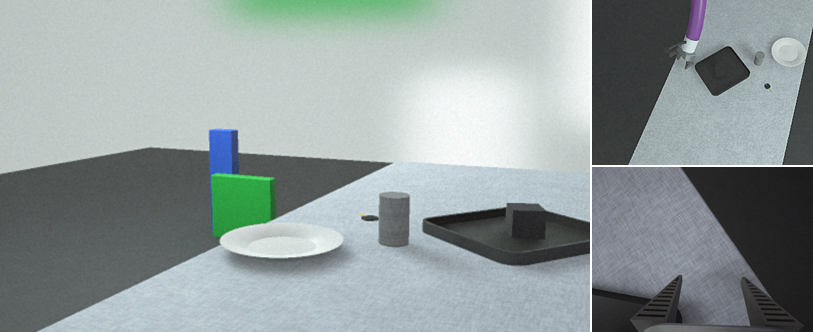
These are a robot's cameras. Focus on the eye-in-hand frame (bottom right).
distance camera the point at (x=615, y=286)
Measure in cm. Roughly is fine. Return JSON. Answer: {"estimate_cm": 16}
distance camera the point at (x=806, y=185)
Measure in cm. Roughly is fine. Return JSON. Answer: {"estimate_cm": 70}
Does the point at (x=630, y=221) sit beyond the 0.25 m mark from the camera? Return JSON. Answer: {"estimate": false}
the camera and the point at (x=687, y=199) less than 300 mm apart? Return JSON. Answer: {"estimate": true}
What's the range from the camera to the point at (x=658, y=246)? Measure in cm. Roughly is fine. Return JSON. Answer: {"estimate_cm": 16}
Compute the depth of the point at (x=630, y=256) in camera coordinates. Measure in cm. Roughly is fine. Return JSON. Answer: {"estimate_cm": 16}
